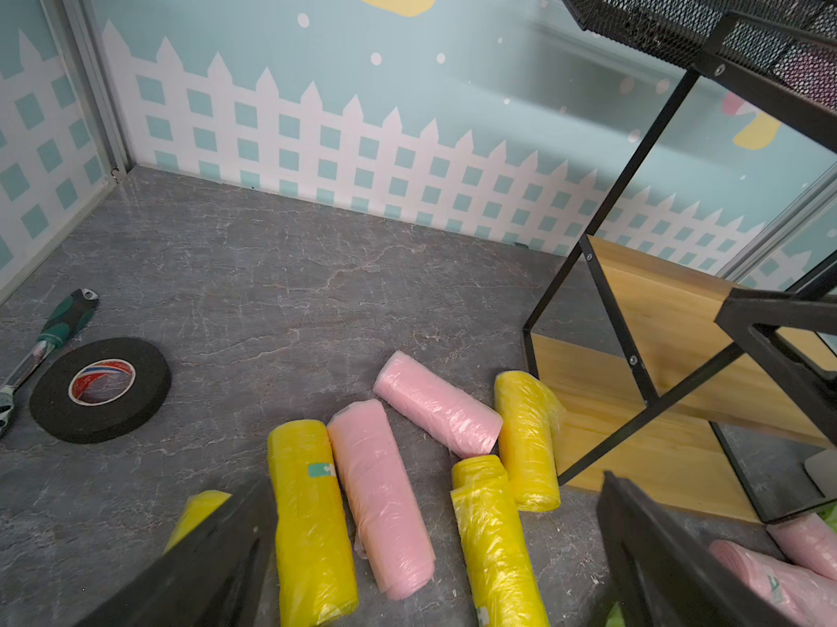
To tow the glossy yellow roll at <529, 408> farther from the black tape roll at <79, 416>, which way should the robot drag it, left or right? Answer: right
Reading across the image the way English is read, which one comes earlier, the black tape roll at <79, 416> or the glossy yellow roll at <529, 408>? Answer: the black tape roll
